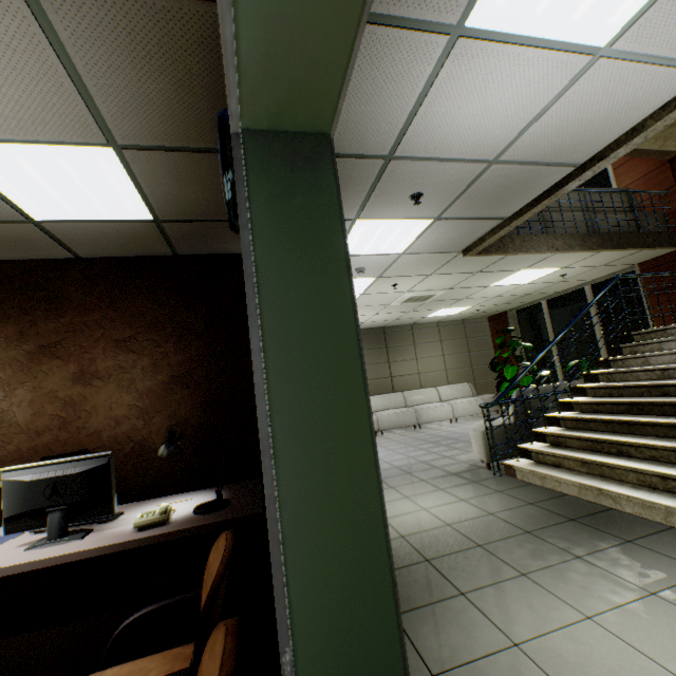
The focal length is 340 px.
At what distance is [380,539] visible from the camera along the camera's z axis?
2.13 ft

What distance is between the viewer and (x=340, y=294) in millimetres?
718

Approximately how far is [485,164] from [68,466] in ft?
12.5

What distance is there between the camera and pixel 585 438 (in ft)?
13.4

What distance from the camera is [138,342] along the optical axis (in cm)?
377

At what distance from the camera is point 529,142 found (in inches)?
111

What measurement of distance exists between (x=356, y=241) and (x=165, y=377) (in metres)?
2.79

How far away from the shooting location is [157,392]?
3.72 metres

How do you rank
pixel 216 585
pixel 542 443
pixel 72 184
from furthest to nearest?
pixel 542 443, pixel 72 184, pixel 216 585

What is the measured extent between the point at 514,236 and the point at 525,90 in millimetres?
3431

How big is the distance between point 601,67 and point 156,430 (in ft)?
15.8

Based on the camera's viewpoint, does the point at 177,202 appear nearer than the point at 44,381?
Yes

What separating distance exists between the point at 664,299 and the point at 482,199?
6.13 meters

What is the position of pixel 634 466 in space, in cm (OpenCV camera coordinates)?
(292, 126, 333)

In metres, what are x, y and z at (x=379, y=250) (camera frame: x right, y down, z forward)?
(0.58, -1.22, 4.72)

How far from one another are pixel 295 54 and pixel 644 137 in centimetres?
366

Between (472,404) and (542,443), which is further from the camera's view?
(472,404)

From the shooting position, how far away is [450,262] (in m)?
5.62

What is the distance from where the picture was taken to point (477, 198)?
143 inches

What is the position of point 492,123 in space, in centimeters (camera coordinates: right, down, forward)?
(116, -162, 254)

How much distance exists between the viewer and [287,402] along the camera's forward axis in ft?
2.15

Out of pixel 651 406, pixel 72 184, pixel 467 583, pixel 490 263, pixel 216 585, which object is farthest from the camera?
pixel 490 263

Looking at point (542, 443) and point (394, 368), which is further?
point (394, 368)
